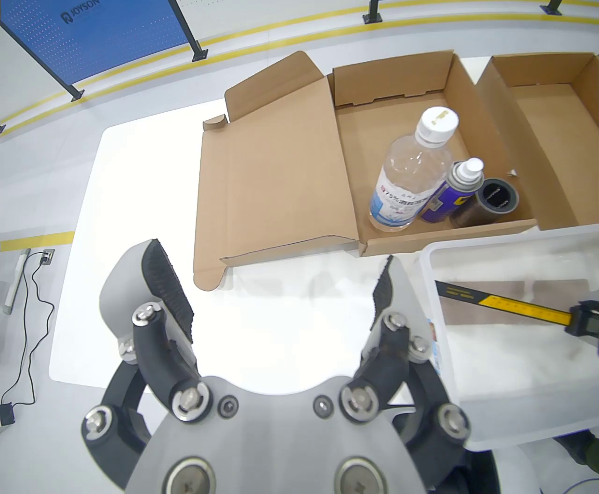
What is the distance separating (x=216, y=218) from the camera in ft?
1.30

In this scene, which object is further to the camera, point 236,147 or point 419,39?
point 419,39

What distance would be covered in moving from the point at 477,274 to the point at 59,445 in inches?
80.66

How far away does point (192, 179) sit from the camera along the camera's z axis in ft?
1.46

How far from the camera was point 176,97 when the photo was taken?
1.75 m

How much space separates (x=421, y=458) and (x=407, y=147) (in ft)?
0.78

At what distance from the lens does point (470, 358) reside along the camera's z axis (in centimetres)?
27.9

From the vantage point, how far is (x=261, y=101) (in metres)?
0.42

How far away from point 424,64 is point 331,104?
0.18 meters

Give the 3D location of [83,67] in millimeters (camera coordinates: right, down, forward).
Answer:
(-1857, -1692, 1863)

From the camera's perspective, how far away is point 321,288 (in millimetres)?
343

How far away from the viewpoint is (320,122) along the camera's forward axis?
1.167 feet

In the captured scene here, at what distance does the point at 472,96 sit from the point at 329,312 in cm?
40.3

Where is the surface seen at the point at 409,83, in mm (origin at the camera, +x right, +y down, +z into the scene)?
(226, -298, 383)

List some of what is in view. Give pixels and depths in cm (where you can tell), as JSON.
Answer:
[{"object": "black cylinder", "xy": [491, 202], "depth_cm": 27.6}, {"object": "purple spray can", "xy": [449, 196], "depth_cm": 26.8}, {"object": "clear bottle", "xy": [408, 182]}]

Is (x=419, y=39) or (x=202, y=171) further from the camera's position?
(x=419, y=39)

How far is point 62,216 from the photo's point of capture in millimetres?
1546

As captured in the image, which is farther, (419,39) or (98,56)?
(98,56)
